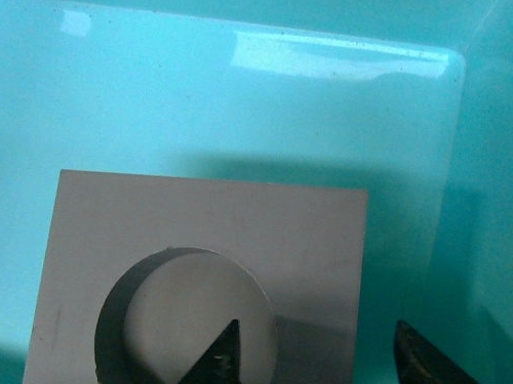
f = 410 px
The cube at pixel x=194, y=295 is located 36mm from the end effector's fingertips.
